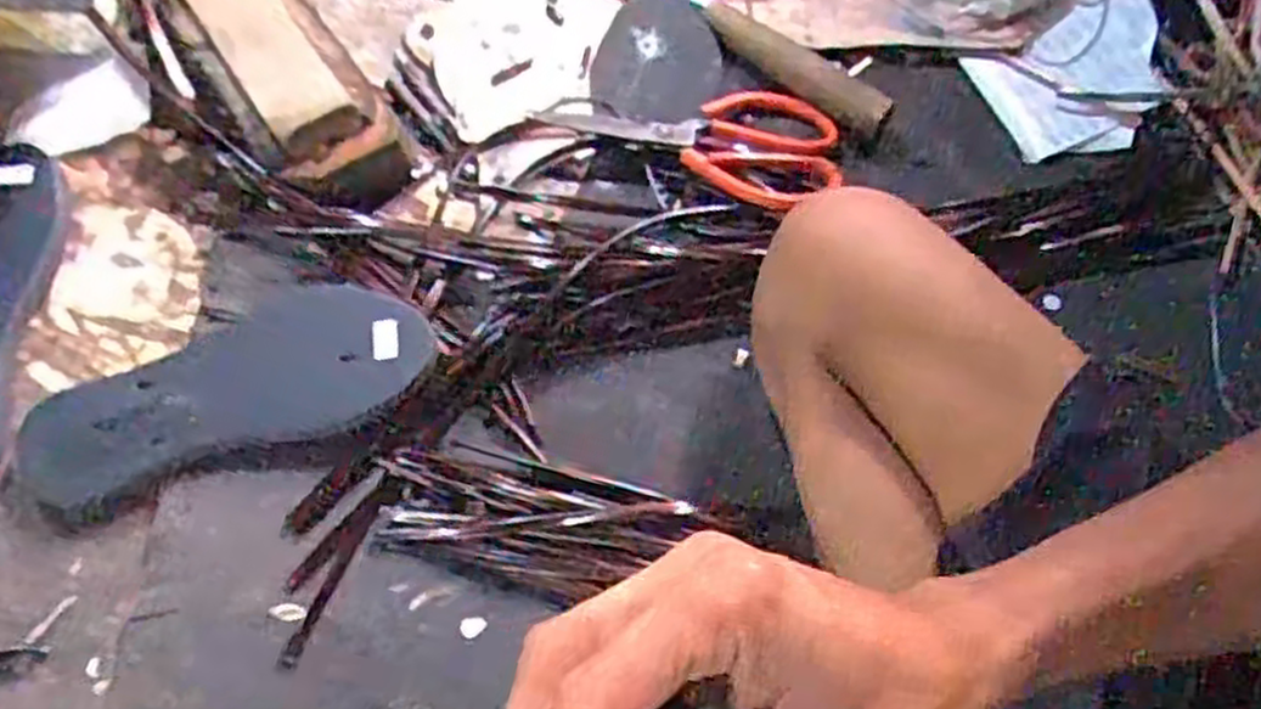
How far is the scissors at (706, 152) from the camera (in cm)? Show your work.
Opposite edges: (537, 113), (803, 201)
Real size across the line of sight ~ 18.9 cm
Size in pixels = sqrt((803 - 537)**2 + (201 - 113)**2) = 280 px
Focal length ~ 960 px
Depth = focal length * real size / size in pixels = 960 * 18.9 / 280 = 64.8 cm
